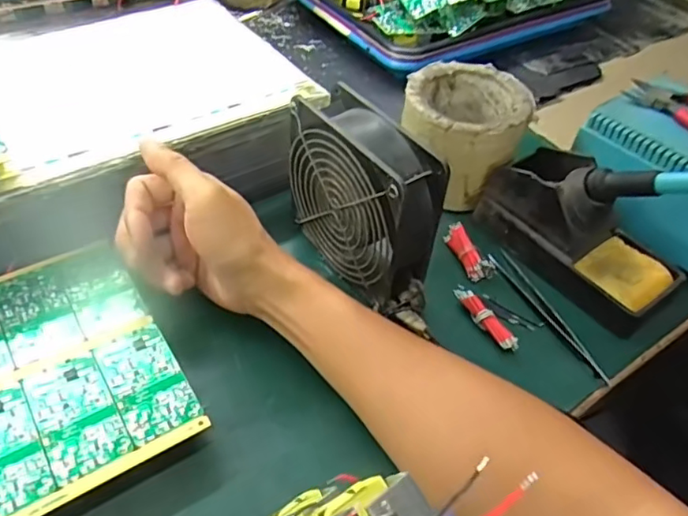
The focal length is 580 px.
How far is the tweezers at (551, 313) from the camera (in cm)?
41.7
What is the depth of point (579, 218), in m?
0.404
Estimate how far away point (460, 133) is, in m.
0.452
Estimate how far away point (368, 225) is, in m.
0.381
